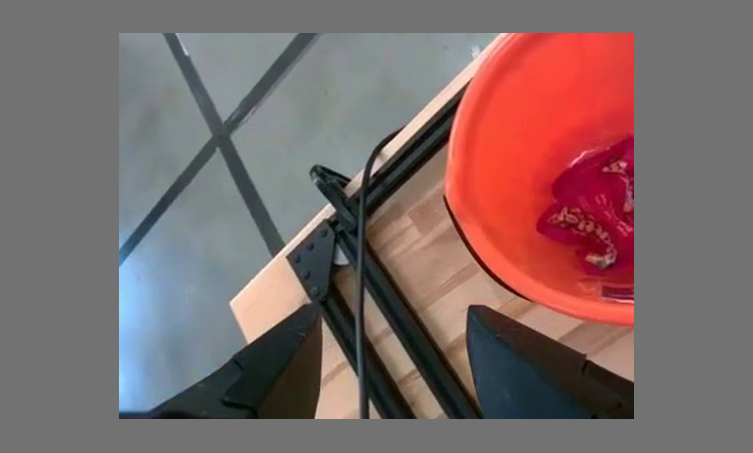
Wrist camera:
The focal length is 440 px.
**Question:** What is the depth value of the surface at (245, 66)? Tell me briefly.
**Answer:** Roughly 70.1 inches from the viewpoint.

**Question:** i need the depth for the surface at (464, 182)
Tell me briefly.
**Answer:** 9.6 inches from the camera.

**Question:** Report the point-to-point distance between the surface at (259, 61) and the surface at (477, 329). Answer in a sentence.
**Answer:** The distance is about 72.6 inches.

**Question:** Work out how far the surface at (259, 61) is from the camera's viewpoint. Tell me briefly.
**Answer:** 68.6 inches.

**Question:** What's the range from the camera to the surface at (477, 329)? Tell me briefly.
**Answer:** 3.8 inches.

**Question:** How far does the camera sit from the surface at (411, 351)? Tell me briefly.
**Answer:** Roughly 14.5 inches from the viewpoint.

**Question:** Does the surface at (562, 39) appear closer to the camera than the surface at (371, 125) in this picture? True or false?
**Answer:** true

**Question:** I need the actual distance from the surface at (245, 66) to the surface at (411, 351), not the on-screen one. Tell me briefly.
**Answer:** Best guess: 67.0 inches.

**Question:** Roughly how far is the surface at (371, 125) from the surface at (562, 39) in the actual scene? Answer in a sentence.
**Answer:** My estimate is 48.1 inches.

